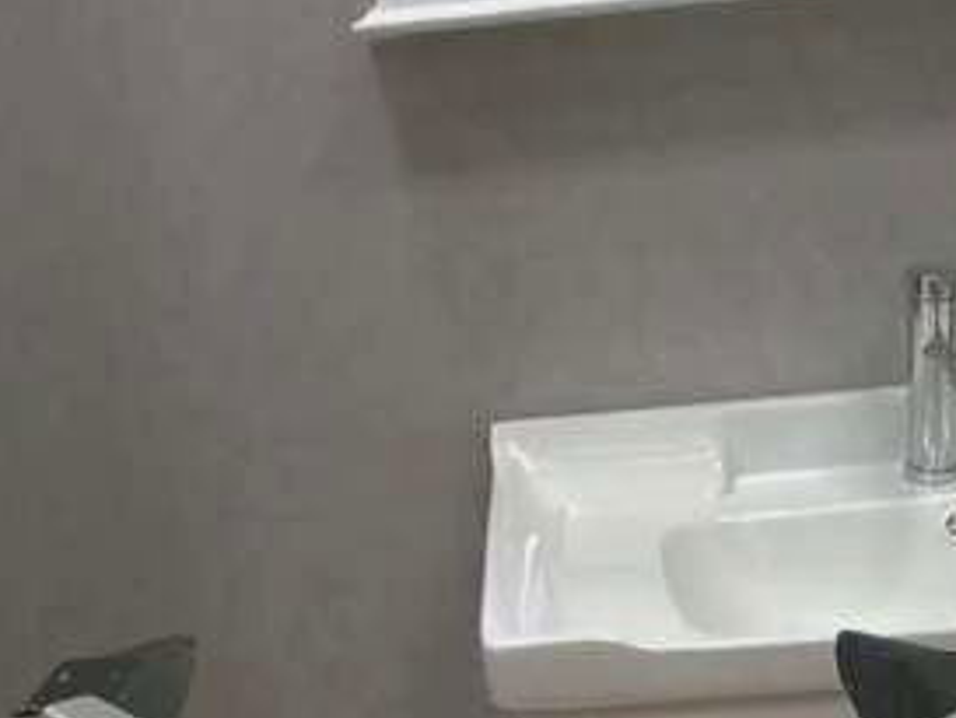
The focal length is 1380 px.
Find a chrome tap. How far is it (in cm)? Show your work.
Position in the image: (943, 369)
Edges: (945, 481), (950, 271)
Span in pixels = √((950 - 945)² + (481 - 271)²) = 210 px
Physical span ≈ 1.9 cm
Depth = focal length · physical span / span in pixels = 1380 · 1.9 / 210 = 12.5 cm
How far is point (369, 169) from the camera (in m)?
0.129
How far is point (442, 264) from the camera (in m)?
0.130
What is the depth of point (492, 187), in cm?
12.9
